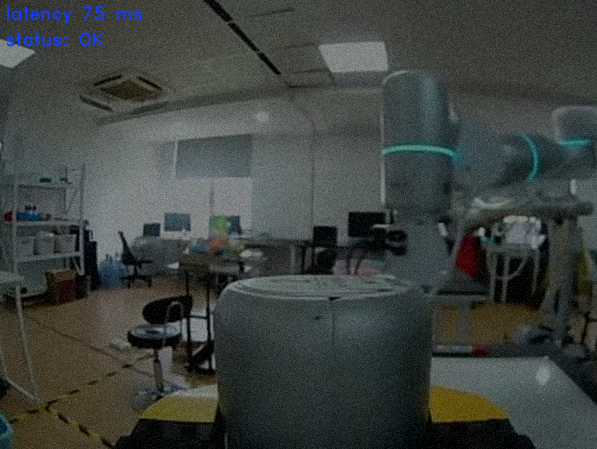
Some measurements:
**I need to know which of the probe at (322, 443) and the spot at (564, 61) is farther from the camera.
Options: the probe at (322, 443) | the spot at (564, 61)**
the spot at (564, 61)

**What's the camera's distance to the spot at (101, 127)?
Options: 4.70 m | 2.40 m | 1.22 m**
4.70 m

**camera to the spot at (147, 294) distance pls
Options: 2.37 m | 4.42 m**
4.42 m

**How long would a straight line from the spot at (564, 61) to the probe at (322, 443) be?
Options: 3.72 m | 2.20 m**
3.72 m

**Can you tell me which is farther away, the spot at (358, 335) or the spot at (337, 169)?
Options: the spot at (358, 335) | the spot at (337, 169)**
the spot at (337, 169)

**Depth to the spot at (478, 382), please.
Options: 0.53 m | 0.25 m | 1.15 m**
0.53 m

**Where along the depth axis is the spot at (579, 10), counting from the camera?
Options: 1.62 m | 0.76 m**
1.62 m

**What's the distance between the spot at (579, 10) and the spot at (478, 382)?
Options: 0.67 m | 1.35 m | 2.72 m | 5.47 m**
2.72 m

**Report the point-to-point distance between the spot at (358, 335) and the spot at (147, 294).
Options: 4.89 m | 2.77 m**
4.89 m

